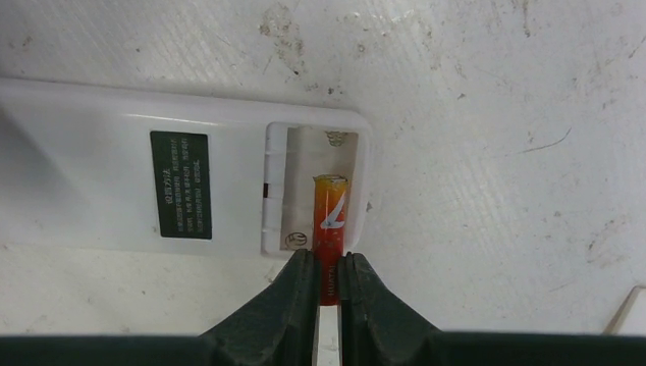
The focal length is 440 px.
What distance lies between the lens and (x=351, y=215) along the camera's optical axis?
0.521ft

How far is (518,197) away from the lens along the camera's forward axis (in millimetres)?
167

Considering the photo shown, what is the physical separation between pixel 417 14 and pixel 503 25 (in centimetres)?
2.9

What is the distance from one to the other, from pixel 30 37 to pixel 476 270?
0.18m

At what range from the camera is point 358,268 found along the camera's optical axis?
120mm

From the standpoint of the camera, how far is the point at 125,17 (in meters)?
0.14

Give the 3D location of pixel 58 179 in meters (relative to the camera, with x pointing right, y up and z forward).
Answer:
(-0.082, 0.001, 0.139)

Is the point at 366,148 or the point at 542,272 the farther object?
the point at 542,272

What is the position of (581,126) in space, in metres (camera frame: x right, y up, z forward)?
(0.093, 0.020, 0.156)

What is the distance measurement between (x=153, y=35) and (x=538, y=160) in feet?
0.46

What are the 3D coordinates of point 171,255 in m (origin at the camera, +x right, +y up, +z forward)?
(-0.059, -0.028, 0.173)

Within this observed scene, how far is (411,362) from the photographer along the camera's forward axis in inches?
1.62

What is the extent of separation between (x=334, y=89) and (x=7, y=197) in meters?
0.11

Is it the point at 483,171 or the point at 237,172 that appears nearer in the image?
the point at 237,172

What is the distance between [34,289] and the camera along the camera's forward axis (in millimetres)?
177

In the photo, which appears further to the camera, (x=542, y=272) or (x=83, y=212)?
(x=542, y=272)

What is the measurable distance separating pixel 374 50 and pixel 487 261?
0.320ft

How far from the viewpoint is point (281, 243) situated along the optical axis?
15.3 centimetres

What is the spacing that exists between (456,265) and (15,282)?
177 mm

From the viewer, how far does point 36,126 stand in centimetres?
13.2

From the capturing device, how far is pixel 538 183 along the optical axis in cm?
16.5

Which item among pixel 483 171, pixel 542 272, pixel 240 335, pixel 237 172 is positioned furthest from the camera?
pixel 542 272

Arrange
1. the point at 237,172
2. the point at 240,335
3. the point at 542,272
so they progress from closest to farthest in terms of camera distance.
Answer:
1. the point at 240,335
2. the point at 237,172
3. the point at 542,272
